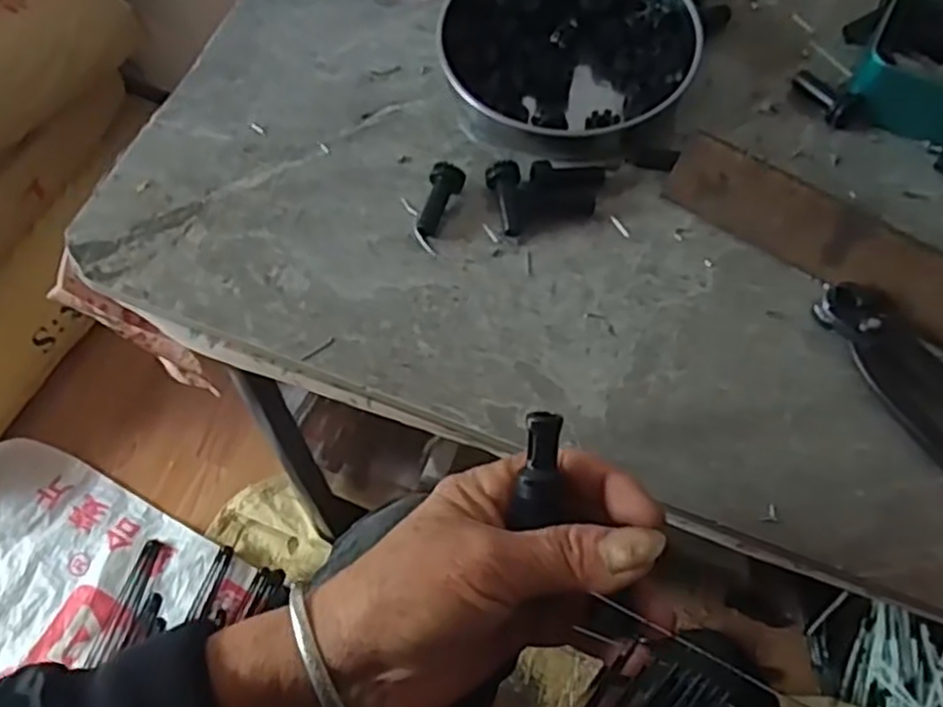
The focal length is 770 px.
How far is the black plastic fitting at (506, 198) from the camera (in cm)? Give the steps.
Endpoints: (504, 160), (506, 236)
True size ≈ 3.9 cm
Size in pixels = √((506 - 504)² + (236 - 160)²) = 76 px
Distance = focal length × true size / size in pixels = 770 × 3.9 / 76 = 39.5 cm
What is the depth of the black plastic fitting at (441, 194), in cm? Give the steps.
Endpoints: (454, 164), (419, 235)
True size ≈ 4.0 cm
Size in pixels = √((454 - 419)² + (235 - 164)²) = 79 px
Distance = focal length × true size / size in pixels = 770 × 4.0 / 79 = 39.0 cm
